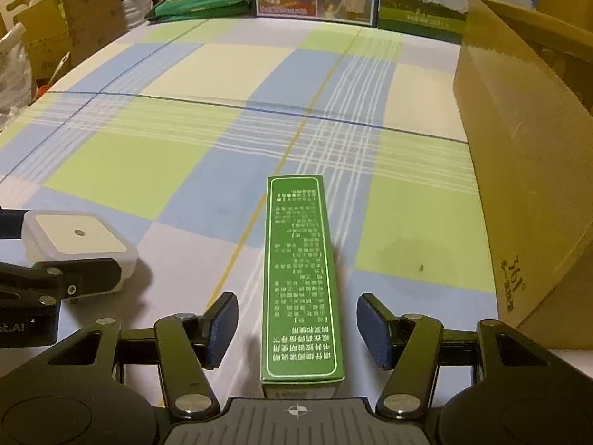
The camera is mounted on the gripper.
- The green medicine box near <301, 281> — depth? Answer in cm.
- 13.4 centimeters
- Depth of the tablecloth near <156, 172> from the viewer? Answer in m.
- 0.287 meters
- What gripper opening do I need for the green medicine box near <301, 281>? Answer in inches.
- 1.1 inches
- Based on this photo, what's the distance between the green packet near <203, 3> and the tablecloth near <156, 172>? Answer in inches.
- 18.0 inches
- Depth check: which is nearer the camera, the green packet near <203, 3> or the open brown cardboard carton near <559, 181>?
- the open brown cardboard carton
